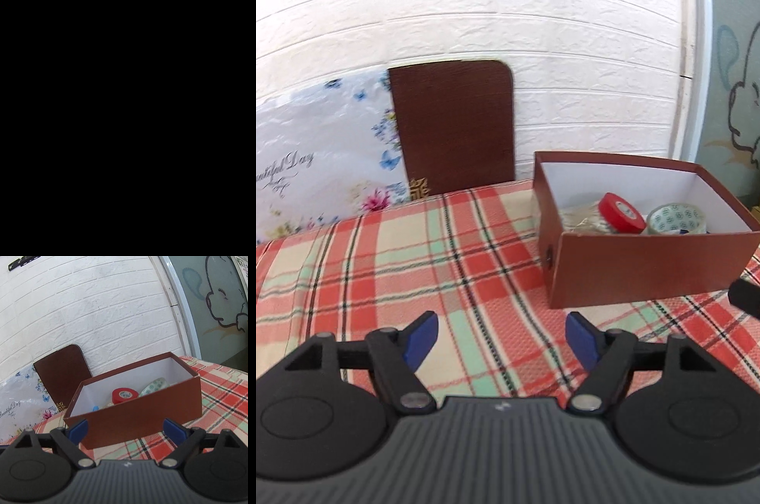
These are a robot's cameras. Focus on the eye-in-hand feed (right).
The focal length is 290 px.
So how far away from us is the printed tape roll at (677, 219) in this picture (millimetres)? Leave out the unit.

367

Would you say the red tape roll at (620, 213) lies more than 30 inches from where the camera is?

No.

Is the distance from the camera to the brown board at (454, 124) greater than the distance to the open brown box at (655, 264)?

Yes.

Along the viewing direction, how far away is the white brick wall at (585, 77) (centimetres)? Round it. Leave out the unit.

49

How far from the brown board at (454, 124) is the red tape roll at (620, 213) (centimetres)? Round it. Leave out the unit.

30

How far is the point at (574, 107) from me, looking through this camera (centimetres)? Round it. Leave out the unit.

52

